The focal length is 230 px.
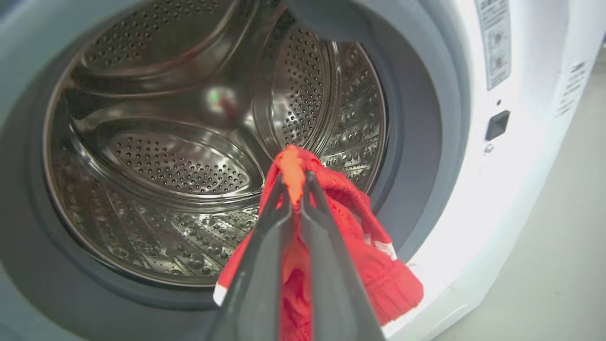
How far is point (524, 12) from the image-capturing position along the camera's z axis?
0.139 m

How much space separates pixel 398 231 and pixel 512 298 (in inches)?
17.99

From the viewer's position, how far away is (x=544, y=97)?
185 millimetres

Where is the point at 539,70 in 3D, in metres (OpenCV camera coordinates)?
(0.180, -0.071, 0.168)

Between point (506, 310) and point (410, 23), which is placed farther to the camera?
point (506, 310)

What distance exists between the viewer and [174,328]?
0.197m

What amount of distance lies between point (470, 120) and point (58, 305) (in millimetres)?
308

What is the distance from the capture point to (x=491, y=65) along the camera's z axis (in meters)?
0.153

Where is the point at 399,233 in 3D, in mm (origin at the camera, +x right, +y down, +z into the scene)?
(113, 79, 268)

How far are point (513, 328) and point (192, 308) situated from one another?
60.5 cm

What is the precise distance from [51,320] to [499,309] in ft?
2.297

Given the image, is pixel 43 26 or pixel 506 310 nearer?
pixel 43 26

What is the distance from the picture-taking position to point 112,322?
6.57 inches

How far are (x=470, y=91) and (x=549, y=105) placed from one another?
10.1 cm

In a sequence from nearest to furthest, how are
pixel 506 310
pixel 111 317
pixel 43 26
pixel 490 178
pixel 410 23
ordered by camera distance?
pixel 43 26, pixel 410 23, pixel 111 317, pixel 490 178, pixel 506 310

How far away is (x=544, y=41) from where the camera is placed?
0.155 m

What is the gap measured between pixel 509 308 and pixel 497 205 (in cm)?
40.7

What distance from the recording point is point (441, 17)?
0.398ft

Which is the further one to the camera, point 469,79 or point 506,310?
point 506,310

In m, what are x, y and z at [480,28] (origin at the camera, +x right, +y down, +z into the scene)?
(0.108, -0.082, 0.136)

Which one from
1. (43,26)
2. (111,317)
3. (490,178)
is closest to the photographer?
(43,26)

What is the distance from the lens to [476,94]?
0.162 m

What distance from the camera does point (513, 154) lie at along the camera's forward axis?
213 millimetres
